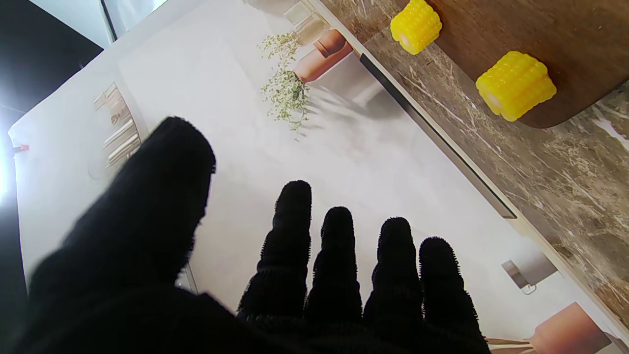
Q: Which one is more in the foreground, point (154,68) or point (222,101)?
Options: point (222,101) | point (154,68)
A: point (222,101)
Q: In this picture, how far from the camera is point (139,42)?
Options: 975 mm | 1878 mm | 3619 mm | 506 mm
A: 975 mm
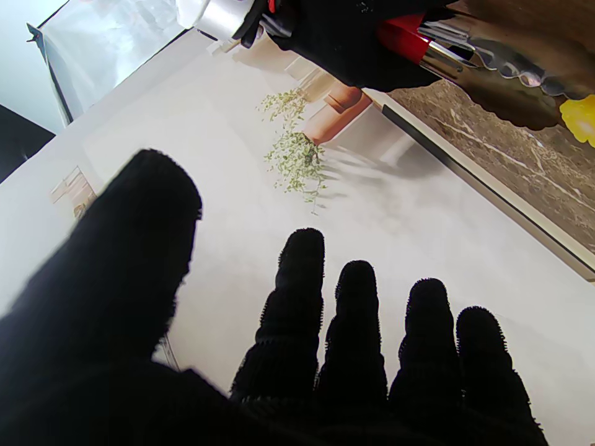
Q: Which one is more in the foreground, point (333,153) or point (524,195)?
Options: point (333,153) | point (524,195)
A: point (524,195)
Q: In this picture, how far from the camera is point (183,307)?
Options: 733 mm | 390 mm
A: 733 mm
